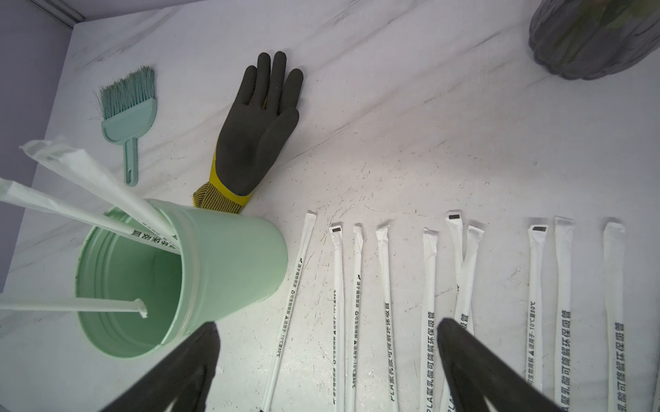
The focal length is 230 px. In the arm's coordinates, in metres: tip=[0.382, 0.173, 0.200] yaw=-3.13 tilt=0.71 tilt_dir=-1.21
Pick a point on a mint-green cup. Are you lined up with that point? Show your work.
Mint-green cup: at (228, 271)
Spot straight below the gripper: (371, 281)
Gap right in the picture ≈ -0.104 m
Gap up in the picture ≈ 0.016 m
Picture right, in the arm's axes = (cos(yaw), sin(yaw)) = (cos(-3.13), sin(-3.13)) = (-1.000, -0.012)
Picture up, in the arm's axes = (-sin(yaw), cos(yaw)) = (0.012, -1.000)
Move = gap right × picture right + gap up × picture up = -0.104 × (-1.000, -0.012) + 0.016 × (0.012, -1.000) = (0.104, -0.015) m
Goal = tip + move = (0.382, 0.173) + (0.104, -0.015) = (0.486, 0.158) m
Length of the move = √(0.104² + (-0.015)²) = 0.105 m
Lined up (within 0.02 m)? 0.105 ≥ 0.02, so no
